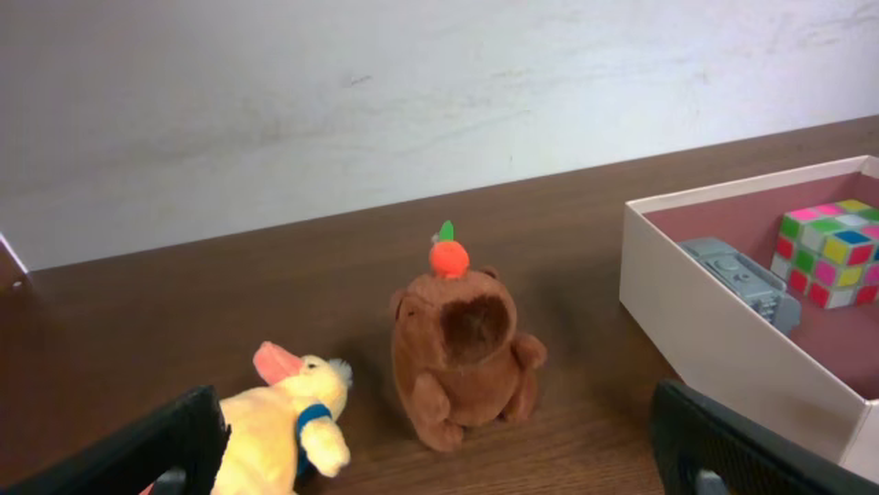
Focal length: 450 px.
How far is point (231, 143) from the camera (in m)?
0.571
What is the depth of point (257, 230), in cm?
62.2
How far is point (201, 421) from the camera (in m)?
0.086
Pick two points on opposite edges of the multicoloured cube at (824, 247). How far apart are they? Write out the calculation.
Actual size ≈ 7.9 cm
Edge pixels: (824, 205), (824, 307)
Size in the image = 307 − 205 = 102 px
